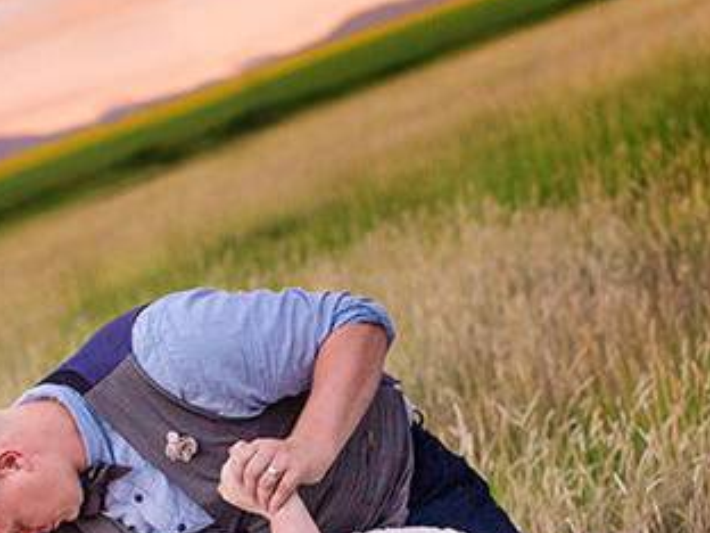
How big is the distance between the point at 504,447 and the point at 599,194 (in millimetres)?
4518

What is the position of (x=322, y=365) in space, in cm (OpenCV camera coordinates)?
(-6, 18, 312)

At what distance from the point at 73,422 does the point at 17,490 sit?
203 millimetres

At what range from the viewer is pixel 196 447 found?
3176mm

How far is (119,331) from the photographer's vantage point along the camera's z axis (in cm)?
331

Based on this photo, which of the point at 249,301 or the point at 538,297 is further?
the point at 538,297

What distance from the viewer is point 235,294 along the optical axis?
321cm

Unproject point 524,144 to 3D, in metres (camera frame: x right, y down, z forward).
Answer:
(1.33, -0.96, 13.25)

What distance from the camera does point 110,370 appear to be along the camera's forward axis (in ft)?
10.8

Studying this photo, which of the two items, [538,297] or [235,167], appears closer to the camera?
[538,297]

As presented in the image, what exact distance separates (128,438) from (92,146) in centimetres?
6995

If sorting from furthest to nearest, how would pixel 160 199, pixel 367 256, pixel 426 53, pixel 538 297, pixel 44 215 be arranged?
pixel 426 53
pixel 44 215
pixel 160 199
pixel 367 256
pixel 538 297

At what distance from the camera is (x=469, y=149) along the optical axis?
1455 cm

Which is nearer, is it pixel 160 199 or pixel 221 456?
pixel 221 456

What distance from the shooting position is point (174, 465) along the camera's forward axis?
3.19 metres

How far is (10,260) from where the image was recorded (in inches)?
957

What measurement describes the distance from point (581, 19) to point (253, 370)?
28202 mm

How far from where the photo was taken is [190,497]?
10.7 ft

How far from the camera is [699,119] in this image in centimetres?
1111

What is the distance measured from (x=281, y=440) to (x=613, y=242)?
5444mm

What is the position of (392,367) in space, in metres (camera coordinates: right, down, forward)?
(0.17, 0.46, 7.71)

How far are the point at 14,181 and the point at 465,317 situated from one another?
57.6 m

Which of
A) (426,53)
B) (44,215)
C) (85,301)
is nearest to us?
(85,301)
